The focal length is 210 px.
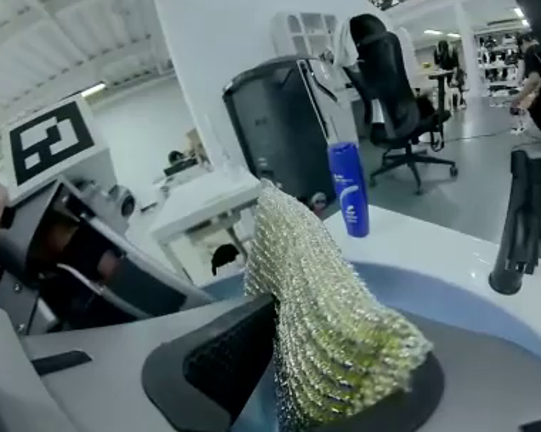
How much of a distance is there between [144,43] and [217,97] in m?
2.651

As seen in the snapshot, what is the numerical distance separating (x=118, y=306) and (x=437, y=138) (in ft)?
5.557

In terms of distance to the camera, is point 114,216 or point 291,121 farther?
point 291,121

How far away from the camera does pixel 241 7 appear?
174.0 centimetres

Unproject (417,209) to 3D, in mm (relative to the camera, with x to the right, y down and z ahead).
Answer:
(873, -22, 1111)

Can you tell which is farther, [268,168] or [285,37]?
[285,37]

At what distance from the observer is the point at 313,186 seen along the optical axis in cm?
141.4

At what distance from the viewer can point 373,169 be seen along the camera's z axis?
167.0 centimetres

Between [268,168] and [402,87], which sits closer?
[402,87]

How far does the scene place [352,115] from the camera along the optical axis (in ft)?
7.369

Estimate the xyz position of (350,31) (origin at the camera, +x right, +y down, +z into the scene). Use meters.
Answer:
(0.434, -1.040, 0.905)

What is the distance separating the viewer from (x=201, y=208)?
2.645 feet

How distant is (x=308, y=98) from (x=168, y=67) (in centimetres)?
368.1

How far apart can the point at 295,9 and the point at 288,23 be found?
1.131ft

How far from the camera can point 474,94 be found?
2.700 m

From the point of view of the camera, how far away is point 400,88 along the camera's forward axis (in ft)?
3.189

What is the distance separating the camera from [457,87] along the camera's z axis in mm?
2408

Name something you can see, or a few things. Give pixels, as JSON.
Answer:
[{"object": "scrubber", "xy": [321, 326]}, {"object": "plate", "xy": [469, 306]}]
